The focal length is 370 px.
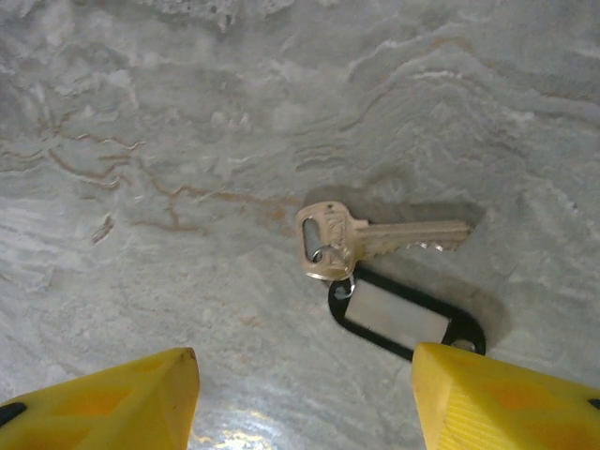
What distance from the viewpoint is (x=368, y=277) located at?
0.374 ft

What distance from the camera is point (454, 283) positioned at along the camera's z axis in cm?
10.3

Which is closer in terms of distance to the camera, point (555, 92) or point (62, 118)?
point (555, 92)

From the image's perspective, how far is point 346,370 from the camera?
13.0 centimetres

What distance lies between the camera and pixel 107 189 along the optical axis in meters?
0.17

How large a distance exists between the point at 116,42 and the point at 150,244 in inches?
3.25

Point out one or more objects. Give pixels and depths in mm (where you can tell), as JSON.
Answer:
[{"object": "brass key", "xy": [376, 240], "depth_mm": 110}, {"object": "small ring", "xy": [330, 272]}, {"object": "black-framed tag", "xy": [406, 320], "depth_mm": 112}]

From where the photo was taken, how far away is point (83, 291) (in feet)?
0.67

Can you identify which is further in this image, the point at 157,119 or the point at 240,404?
the point at 240,404

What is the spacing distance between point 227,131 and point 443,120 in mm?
71

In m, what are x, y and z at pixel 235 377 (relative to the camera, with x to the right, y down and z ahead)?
(-0.029, 0.067, 0.160)

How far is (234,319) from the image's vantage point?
150mm

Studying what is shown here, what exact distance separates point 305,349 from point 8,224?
8.25 inches

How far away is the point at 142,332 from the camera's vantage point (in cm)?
18.6

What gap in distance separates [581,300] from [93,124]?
0.613ft

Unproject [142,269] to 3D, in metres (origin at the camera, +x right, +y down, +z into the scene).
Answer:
(-0.074, 0.021, 0.171)

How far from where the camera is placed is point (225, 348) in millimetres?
158

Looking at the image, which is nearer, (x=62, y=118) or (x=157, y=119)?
(x=157, y=119)
